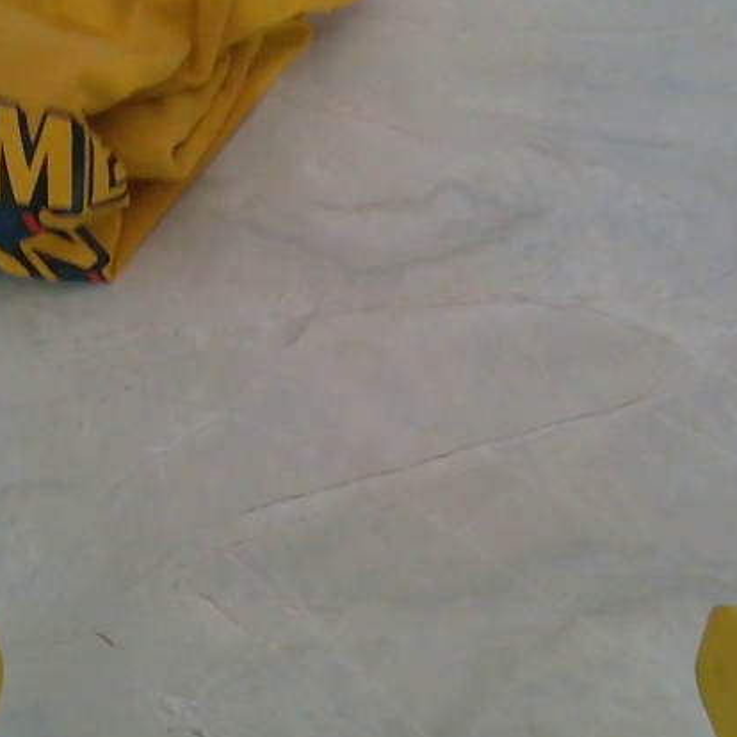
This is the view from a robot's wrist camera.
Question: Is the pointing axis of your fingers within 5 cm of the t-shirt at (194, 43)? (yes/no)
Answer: no

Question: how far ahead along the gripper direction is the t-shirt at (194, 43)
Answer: about 15.8 cm

